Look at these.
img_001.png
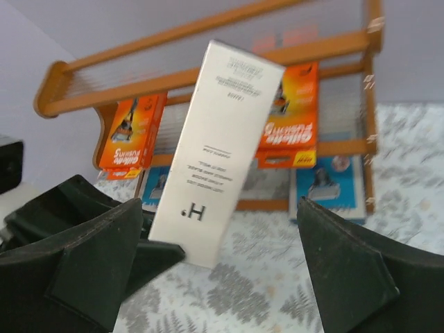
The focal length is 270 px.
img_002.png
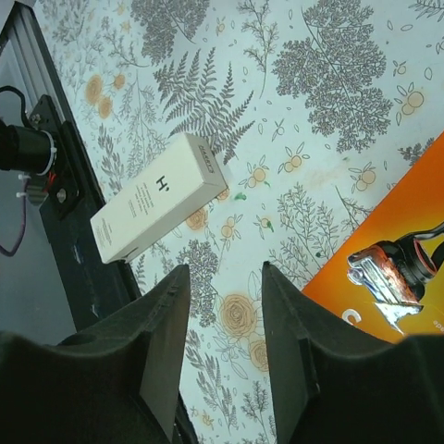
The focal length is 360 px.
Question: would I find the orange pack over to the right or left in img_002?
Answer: right

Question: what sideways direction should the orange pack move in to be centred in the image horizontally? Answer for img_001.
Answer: right

